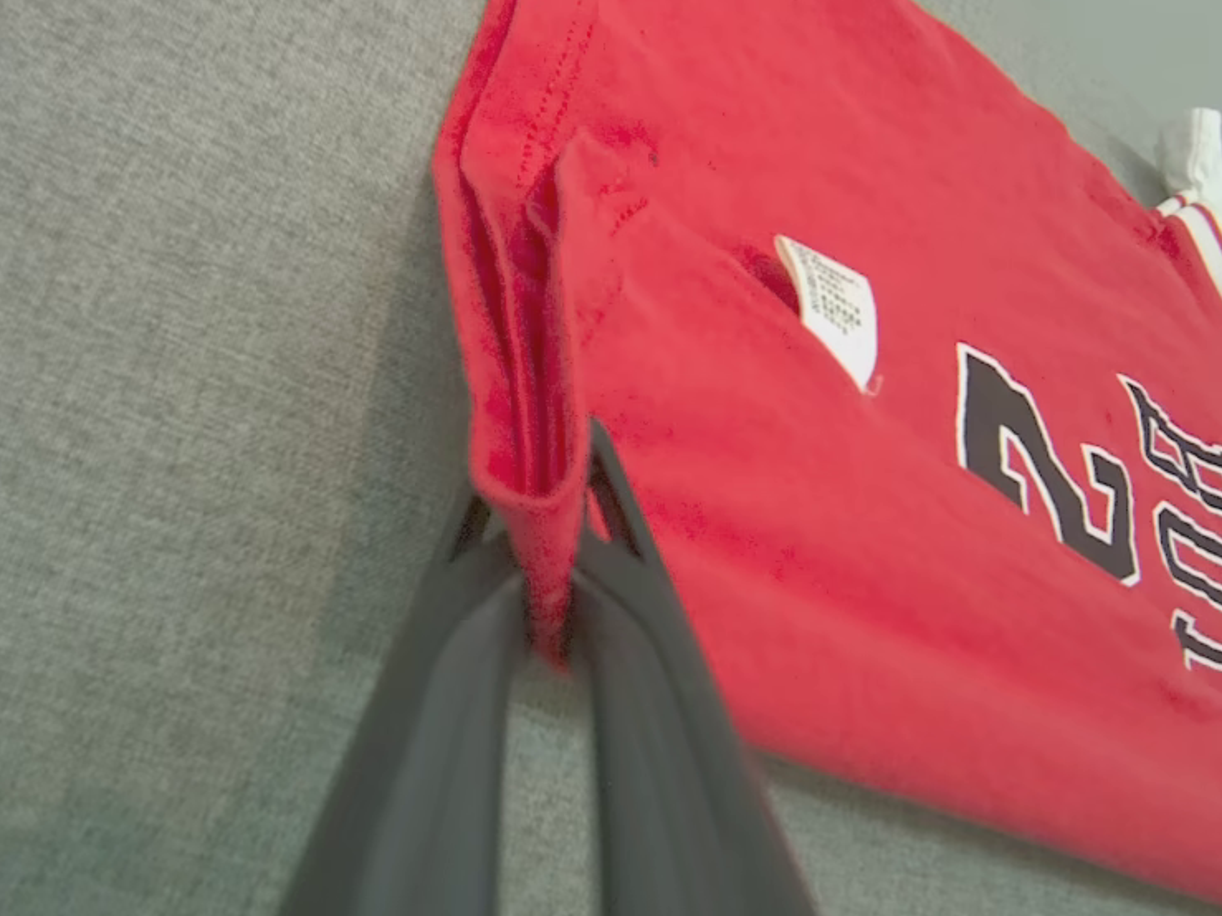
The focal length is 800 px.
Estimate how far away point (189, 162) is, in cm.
12.9
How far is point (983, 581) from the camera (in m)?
0.172
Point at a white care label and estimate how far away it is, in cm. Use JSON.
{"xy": [832, 291], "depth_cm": 17.2}
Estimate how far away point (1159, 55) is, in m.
0.718
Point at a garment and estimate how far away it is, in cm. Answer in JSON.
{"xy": [958, 531], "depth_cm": 17.1}
